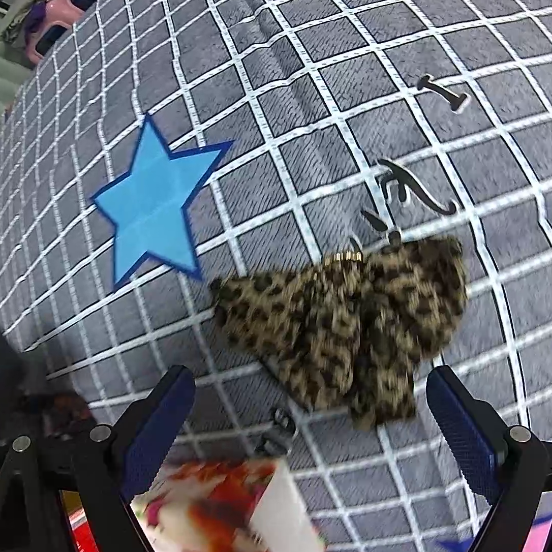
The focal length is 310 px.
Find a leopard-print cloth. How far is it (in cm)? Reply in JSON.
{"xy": [347, 320], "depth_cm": 12.1}
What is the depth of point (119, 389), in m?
0.205
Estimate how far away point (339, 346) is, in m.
0.120
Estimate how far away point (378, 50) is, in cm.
14.7
